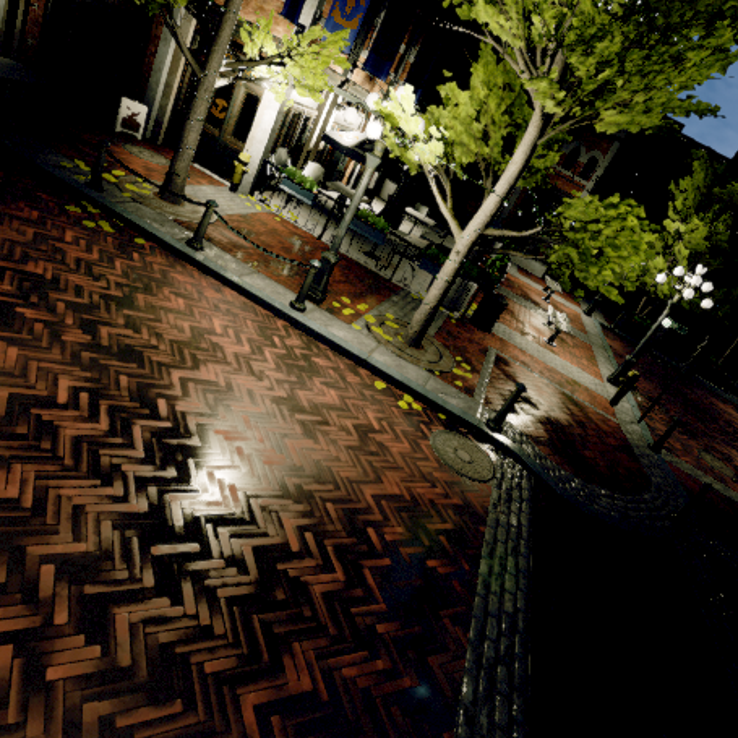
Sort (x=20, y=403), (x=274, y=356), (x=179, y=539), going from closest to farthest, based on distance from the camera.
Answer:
(x=179, y=539)
(x=20, y=403)
(x=274, y=356)

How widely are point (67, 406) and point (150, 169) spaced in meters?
8.19

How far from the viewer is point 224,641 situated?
365cm

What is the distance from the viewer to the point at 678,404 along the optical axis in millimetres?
16077

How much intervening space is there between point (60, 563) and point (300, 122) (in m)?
12.9

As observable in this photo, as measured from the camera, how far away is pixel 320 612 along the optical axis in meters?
4.15

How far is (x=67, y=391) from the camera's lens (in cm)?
498

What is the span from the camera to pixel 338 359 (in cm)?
801

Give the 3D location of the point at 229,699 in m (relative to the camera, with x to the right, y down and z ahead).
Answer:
(-0.86, 2.07, 3.36)

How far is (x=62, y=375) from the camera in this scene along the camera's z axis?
513cm

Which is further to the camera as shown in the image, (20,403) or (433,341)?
(433,341)

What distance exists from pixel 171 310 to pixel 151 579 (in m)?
4.09

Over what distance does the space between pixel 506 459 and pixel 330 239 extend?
7.33 metres

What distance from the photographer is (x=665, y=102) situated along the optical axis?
647 centimetres

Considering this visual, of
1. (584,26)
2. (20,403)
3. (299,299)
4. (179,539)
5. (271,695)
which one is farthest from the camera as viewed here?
(299,299)

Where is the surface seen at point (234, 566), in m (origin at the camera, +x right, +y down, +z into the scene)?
(-1.04, 1.55, 4.17)

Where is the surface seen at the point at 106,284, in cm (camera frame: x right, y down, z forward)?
(-335, -109, 685)

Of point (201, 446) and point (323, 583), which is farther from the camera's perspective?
point (201, 446)

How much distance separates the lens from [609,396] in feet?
41.4

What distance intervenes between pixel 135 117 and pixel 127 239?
619cm

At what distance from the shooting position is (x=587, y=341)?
17.2 meters

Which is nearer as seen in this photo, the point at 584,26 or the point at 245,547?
the point at 245,547

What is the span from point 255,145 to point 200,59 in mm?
2454
